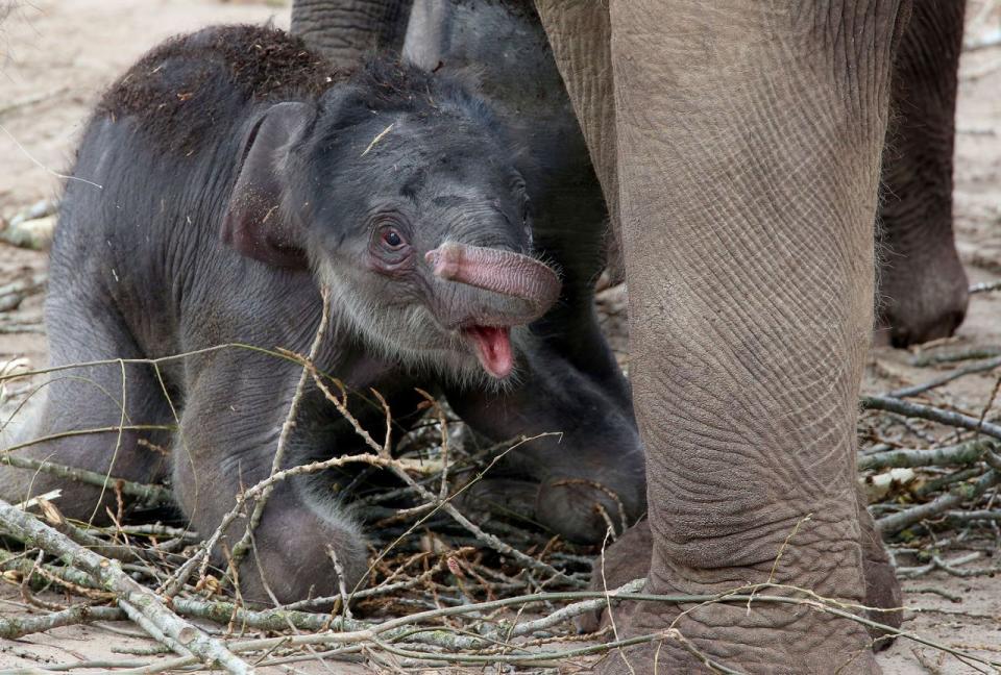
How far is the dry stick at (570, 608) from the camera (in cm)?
543.7
